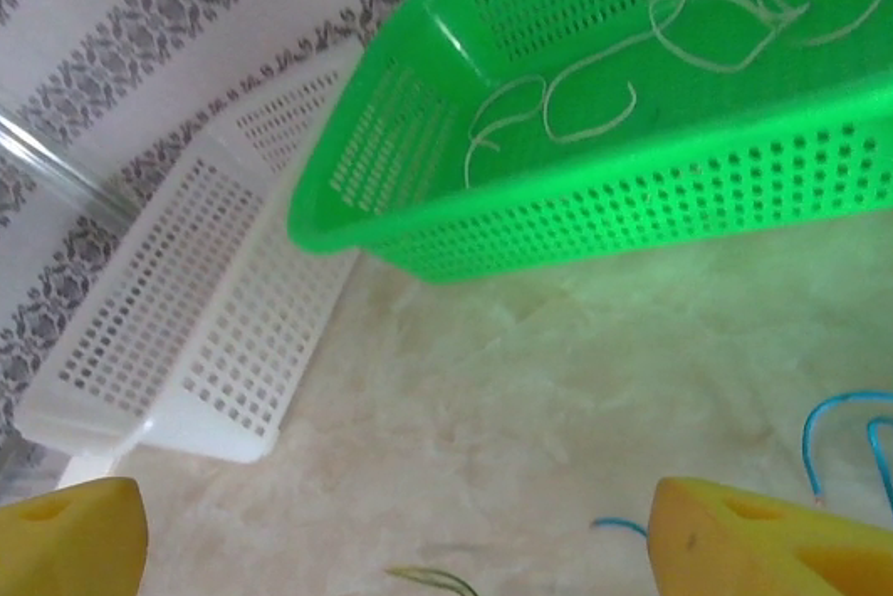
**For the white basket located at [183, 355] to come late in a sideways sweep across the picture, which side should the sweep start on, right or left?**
right

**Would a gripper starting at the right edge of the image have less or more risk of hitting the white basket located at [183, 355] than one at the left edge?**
less

